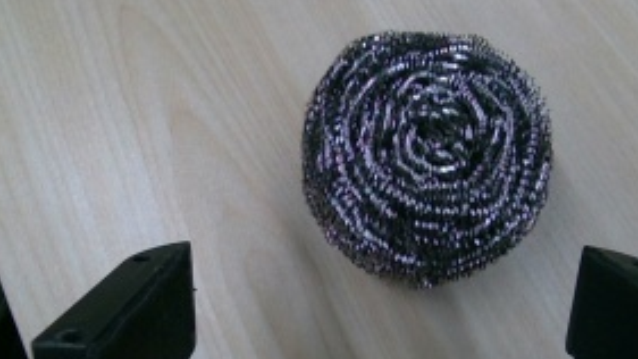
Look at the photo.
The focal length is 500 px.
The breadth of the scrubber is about six centimetres.
